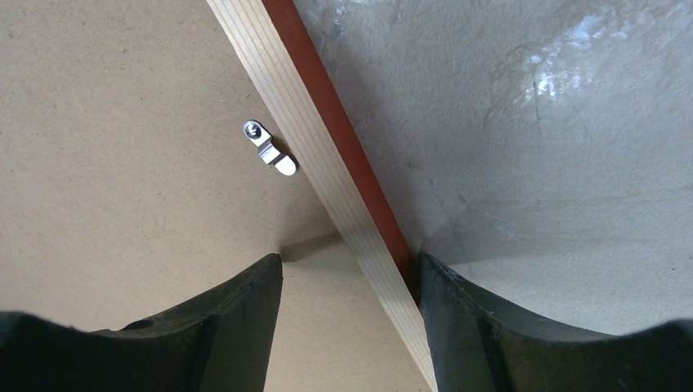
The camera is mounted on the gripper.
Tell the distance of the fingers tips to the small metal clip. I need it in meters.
0.064 meters
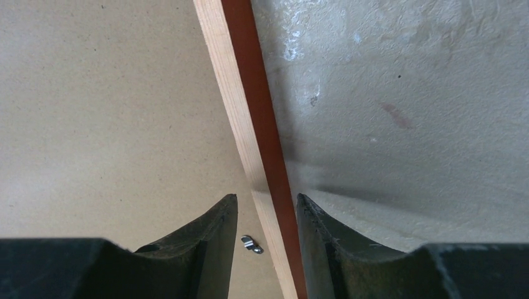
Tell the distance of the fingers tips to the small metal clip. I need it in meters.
0.069 meters
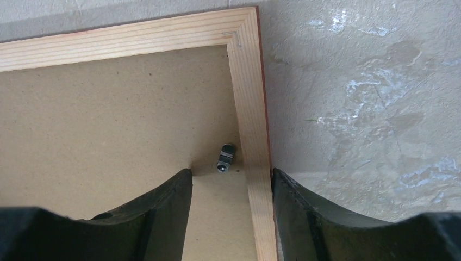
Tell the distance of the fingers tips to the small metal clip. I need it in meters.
0.017 meters
